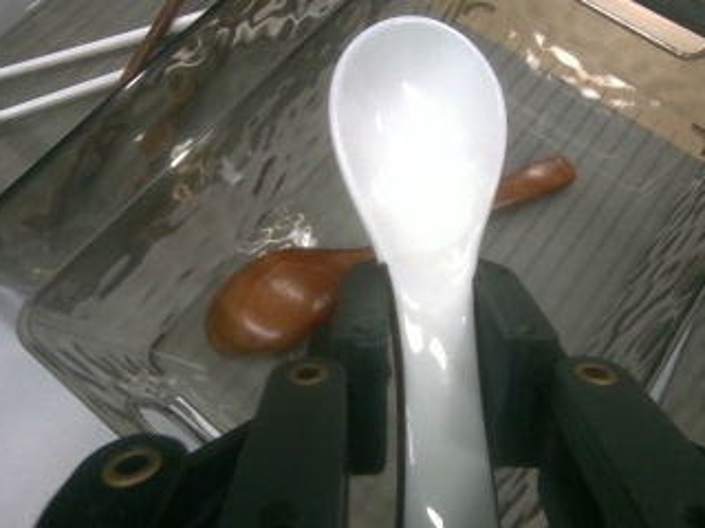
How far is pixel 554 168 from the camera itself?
217 millimetres

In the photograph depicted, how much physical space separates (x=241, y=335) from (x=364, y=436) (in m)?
0.132

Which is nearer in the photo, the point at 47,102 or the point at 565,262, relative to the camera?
the point at 565,262

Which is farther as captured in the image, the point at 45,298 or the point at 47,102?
the point at 47,102

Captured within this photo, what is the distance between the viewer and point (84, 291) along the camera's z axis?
0.523 feet

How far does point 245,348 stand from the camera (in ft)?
0.645

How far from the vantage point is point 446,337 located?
0.244ft

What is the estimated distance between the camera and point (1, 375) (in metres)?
0.213

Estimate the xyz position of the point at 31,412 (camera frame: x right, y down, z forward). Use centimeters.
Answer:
(-13.3, 6.2, 20.8)

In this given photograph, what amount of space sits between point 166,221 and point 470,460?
7.59 inches

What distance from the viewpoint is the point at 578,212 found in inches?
8.71

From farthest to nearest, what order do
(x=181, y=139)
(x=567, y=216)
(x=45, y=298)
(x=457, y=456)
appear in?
(x=567, y=216), (x=181, y=139), (x=45, y=298), (x=457, y=456)

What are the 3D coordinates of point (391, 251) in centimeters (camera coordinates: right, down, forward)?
(0.7, -0.2, 7.9)

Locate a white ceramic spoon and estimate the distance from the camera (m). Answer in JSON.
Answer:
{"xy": [417, 144], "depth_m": 0.084}

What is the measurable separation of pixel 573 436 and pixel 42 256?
0.605 ft

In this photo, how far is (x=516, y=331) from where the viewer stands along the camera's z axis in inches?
2.76

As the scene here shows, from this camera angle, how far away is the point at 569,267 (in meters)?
0.213

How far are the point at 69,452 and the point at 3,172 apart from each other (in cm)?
13.7

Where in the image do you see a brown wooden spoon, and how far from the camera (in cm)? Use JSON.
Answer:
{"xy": [280, 298], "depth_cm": 19.8}
